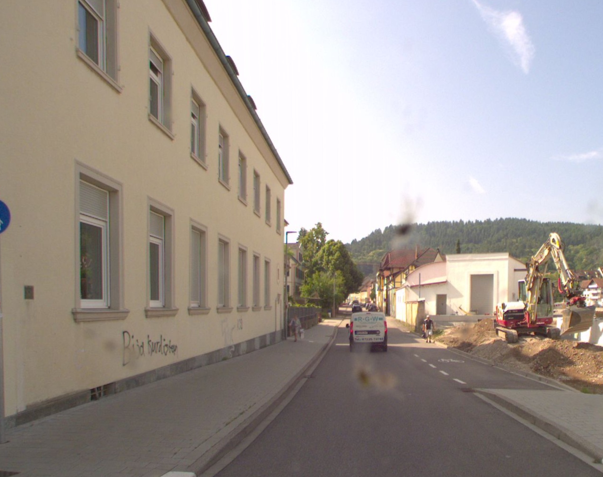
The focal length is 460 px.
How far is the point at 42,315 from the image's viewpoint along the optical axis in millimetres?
6984

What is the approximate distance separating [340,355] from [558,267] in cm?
917

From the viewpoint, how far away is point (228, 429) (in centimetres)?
592

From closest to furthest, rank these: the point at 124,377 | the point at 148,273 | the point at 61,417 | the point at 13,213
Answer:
the point at 13,213
the point at 61,417
the point at 124,377
the point at 148,273

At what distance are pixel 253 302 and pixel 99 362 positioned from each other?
11381mm

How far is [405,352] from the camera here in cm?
1977

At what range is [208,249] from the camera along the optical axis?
46.6 feet

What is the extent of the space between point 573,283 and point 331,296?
53.9m

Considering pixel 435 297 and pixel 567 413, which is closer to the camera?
pixel 567 413

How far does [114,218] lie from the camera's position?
926cm

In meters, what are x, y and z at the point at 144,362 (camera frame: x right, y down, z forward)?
(-3.18, 2.56, 9.80)

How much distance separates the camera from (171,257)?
11.6 m

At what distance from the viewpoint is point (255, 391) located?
9030 millimetres

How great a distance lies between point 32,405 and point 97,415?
0.78 metres

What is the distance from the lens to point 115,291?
9092 mm

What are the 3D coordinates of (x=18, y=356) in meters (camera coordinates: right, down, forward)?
(-3.59, 1.56, 6.42)

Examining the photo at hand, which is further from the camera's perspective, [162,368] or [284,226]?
[284,226]

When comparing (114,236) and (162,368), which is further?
(162,368)

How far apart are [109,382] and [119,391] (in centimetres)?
32

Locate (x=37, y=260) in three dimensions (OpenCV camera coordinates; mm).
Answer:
(-3209, 338, 6336)

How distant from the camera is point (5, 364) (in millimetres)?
6199

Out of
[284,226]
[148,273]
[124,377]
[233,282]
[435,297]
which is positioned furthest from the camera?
[435,297]

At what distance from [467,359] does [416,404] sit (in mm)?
10699
